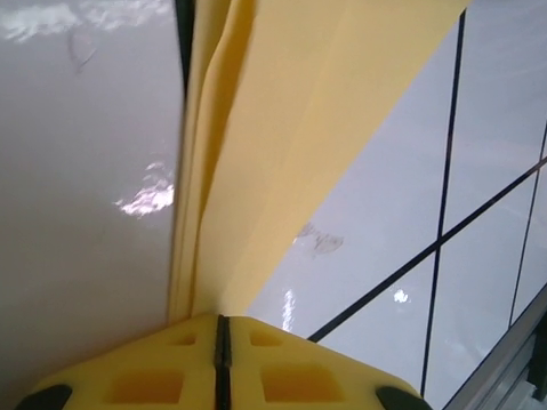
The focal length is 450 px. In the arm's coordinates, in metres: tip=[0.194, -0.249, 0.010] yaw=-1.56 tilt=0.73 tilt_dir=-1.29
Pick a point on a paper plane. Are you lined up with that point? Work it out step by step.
Paper plane: at (311, 67)
Spot straight below the gripper: (215, 331)
Gap right in the picture: about 0.025 m
Gap up in the picture: about 0.054 m
Picture right, in the arm's axes = (cos(yaw), sin(yaw)) = (cos(-1.56), sin(-1.56)) = (0.011, -1.000)
Picture up, in the arm's axes = (-sin(yaw), cos(yaw)) = (1.000, 0.011)
Move = gap right * picture right + gap up * picture up = 0.025 * (0.011, -1.000) + 0.054 * (1.000, 0.011) = (0.054, -0.024) m
Target = tip + move = (0.194, -0.249) + (0.054, -0.024) = (0.248, -0.273) m
Length of the move = sqrt(0.054^2 + (-0.024)^2) = 0.059 m
Lined up (within 0.02 m)? 0.059 >= 0.02, so no
